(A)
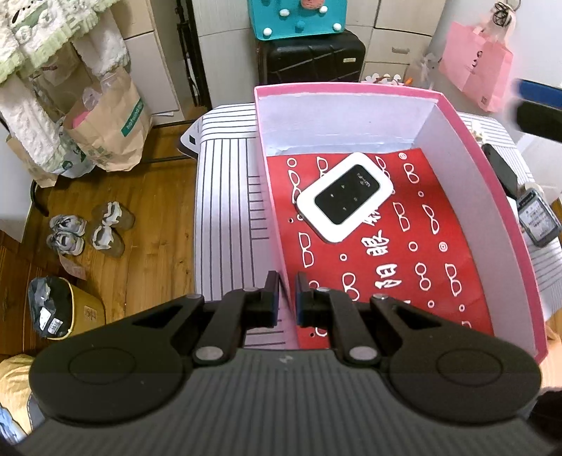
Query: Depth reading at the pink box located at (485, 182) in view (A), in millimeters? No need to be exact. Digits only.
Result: 196
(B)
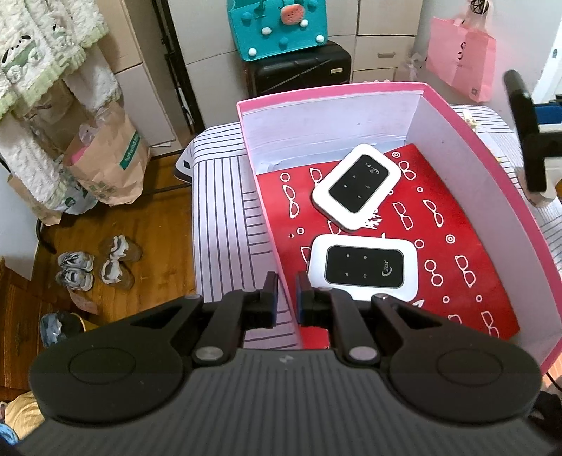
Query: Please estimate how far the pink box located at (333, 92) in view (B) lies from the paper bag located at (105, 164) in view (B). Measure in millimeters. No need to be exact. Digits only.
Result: 866
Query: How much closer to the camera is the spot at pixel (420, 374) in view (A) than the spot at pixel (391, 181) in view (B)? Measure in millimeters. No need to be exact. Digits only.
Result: 209
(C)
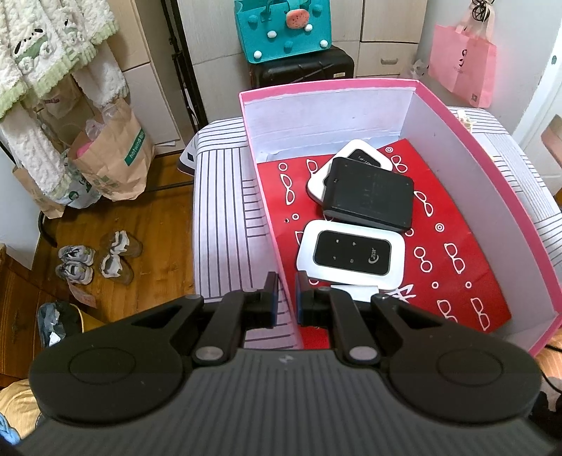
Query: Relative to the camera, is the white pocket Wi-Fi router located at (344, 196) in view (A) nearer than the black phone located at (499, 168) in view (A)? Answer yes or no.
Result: yes
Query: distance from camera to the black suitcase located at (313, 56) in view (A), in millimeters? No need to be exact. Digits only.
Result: 719
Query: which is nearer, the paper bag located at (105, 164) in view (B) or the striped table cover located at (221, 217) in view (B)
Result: striped table cover
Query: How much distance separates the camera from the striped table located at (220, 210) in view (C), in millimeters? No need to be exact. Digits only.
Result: 275
